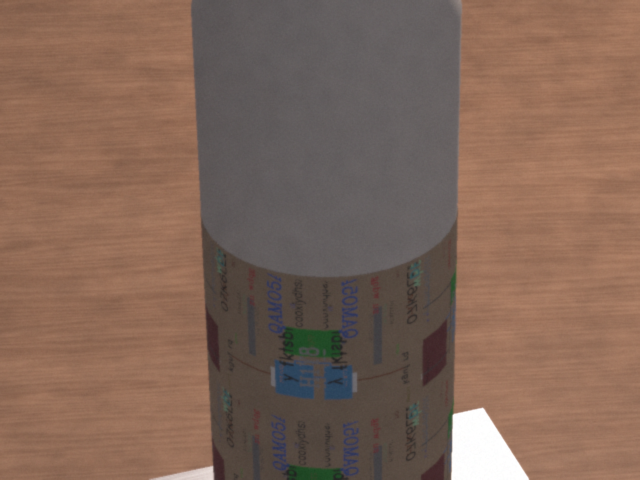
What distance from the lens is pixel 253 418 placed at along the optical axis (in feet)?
2.67

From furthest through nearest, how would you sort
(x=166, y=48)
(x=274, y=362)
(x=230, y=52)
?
1. (x=166, y=48)
2. (x=274, y=362)
3. (x=230, y=52)

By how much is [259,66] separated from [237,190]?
0.05 meters

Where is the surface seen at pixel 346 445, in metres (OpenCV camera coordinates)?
(0.009, 0.071, 0.810)

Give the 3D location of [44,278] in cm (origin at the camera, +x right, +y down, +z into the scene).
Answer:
(-29.6, 4.1, 254.0)

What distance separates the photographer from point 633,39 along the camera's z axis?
2.98 metres

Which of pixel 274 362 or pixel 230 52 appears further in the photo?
pixel 274 362

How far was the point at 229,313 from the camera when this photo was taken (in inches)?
31.47

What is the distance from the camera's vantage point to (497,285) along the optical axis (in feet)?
8.26

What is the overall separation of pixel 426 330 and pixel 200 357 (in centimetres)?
162.3

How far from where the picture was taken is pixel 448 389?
833mm

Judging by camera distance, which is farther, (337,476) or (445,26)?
(337,476)

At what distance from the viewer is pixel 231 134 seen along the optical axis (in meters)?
0.76

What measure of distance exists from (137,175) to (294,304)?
1.95 metres

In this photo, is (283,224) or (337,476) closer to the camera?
(283,224)

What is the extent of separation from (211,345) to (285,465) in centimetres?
4.9

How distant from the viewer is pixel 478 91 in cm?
286.9

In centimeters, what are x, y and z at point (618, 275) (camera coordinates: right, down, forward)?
(32.0, 3.8, 252.9)

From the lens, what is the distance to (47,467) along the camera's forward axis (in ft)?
7.43

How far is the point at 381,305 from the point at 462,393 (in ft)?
5.20

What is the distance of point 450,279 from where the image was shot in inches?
31.77

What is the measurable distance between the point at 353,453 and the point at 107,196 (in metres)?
1.89

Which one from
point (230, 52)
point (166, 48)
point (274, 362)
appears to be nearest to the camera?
point (230, 52)
